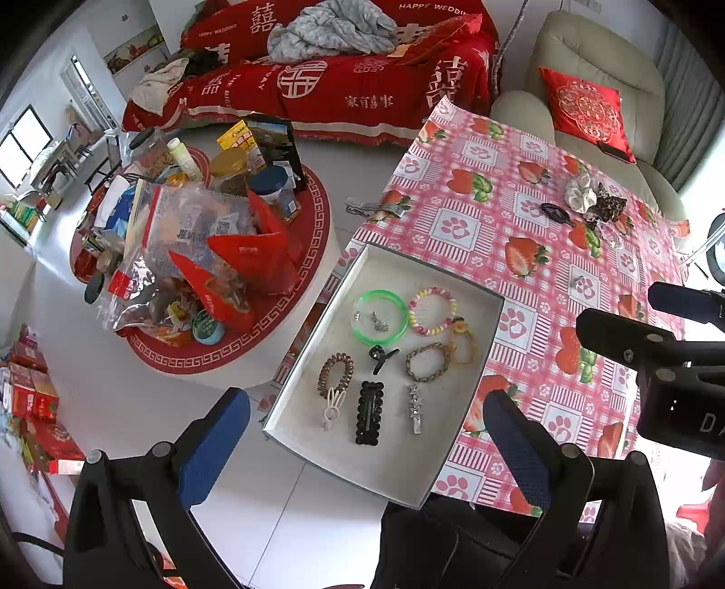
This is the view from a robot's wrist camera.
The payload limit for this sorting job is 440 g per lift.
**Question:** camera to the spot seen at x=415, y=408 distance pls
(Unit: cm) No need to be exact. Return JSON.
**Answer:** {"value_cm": 32}

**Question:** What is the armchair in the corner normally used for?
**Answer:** An armchair is normally used for one person to sit and rest in.

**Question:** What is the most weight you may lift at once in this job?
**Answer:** I may lift at most 440 g at once.

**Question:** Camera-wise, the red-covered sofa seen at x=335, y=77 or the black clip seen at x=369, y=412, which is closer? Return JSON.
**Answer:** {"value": "black clip"}

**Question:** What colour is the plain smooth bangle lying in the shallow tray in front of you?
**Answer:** The plain smooth bangle is green.

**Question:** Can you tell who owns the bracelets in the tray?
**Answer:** No, I can't tell from the photo who owns the bracelets.

